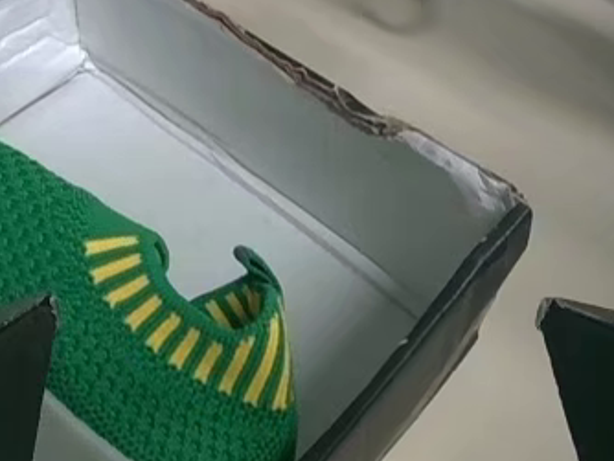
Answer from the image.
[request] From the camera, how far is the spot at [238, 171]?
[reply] 10.0 inches
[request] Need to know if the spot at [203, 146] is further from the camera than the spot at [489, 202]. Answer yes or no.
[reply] Yes
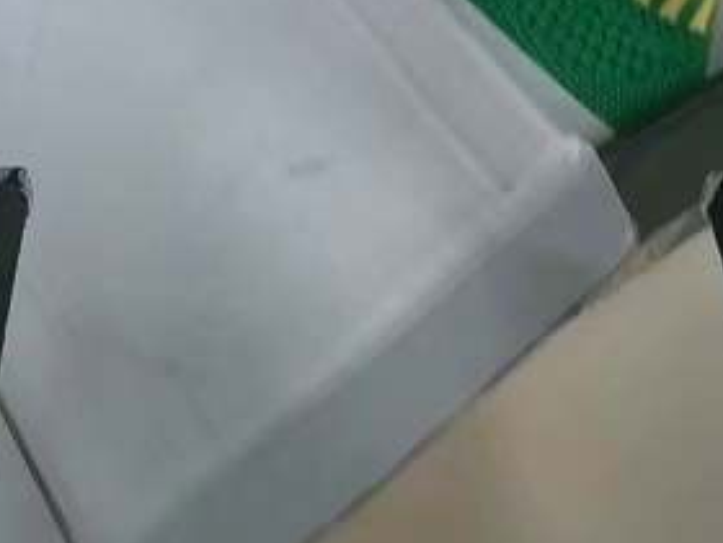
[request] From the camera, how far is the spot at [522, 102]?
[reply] 6.5 inches
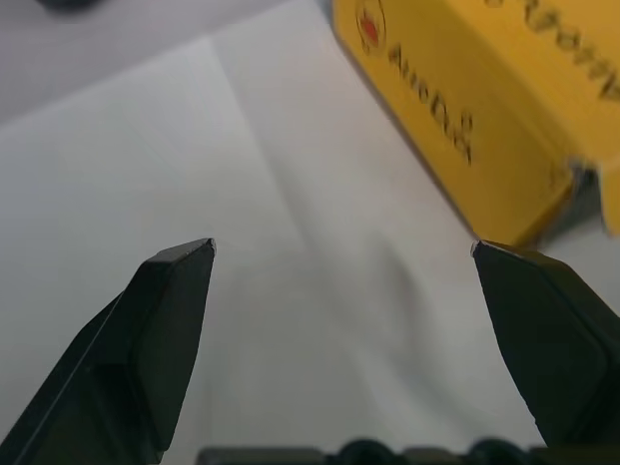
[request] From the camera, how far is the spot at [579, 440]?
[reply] 2.6 inches
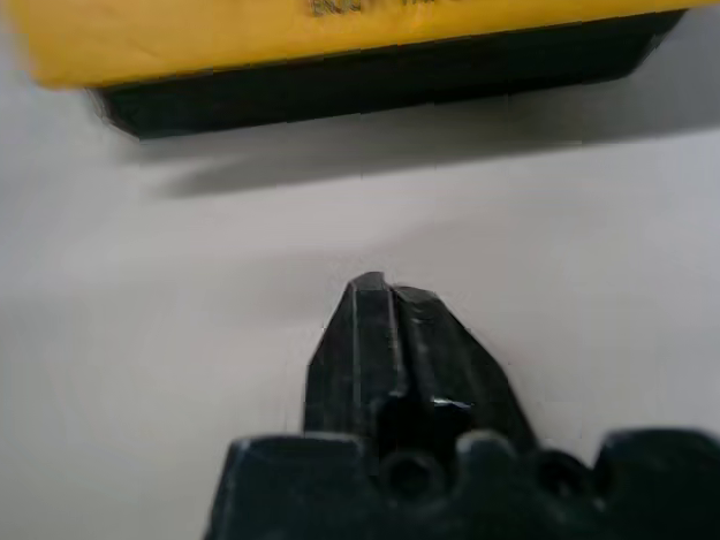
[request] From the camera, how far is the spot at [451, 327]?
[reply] 2.9 inches
